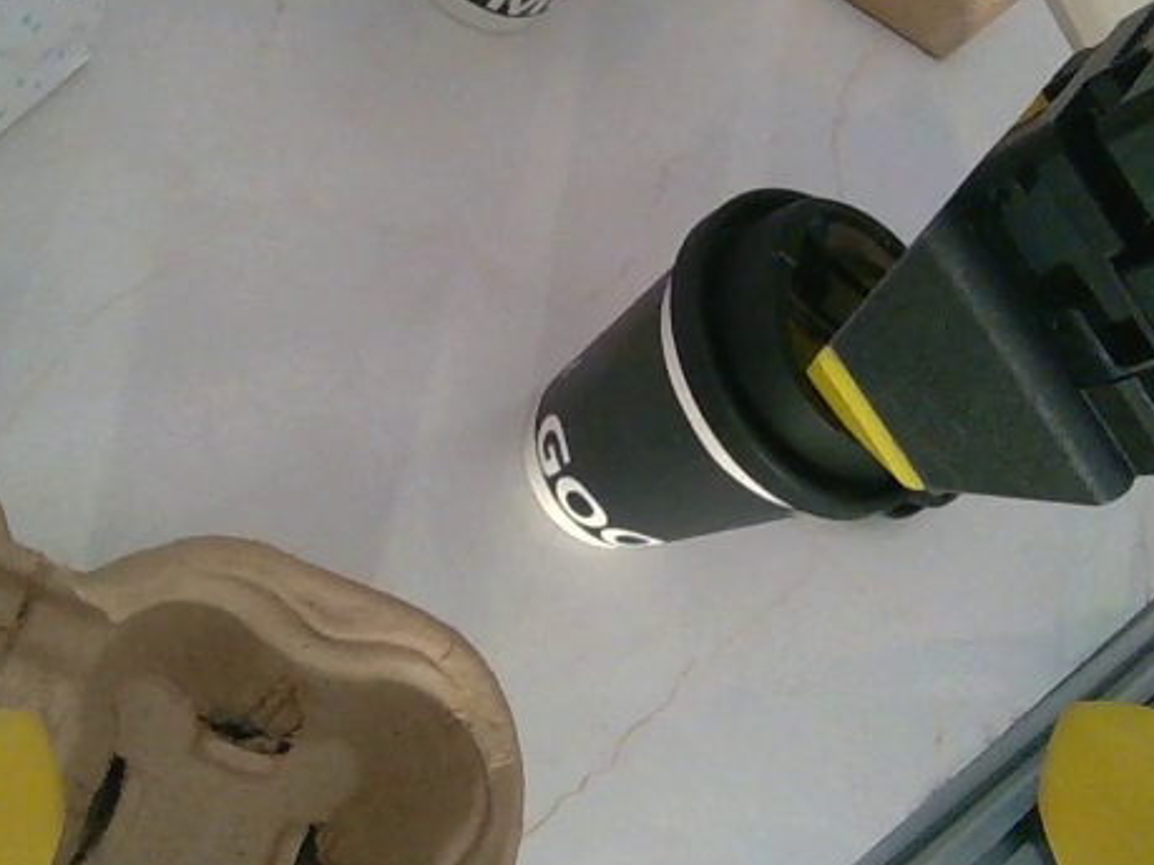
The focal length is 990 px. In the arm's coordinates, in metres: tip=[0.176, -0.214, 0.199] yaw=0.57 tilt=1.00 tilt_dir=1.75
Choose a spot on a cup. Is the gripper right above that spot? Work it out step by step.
Cup: pixel (662, 438)
Going straight down, the gripper lands at: (188, 815)
Gap right in the picture ≈ 0.096 m
Gap up in the picture ≈ 0.088 m
Picture right, in the arm's axes = (cos(yaw), sin(yaw)) = (cos(0.57), sin(0.57)) = (0.842, 0.540)
Picture up, in the arm's axes = (-sin(yaw), cos(yaw)) = (-0.540, 0.842)
Move = gap right × picture right + gap up × picture up = 0.096 × (0.842, 0.540) + 0.088 × (-0.540, 0.842) = (0.033, 0.126) m
Target = tip + move = (0.176, -0.214) + (0.033, 0.126) = (0.209, -0.088) m
Length of the move = √(0.033² + 0.126²) = 0.130 m
Lined up (within 0.02 m)? 0.130 ≥ 0.02, so no
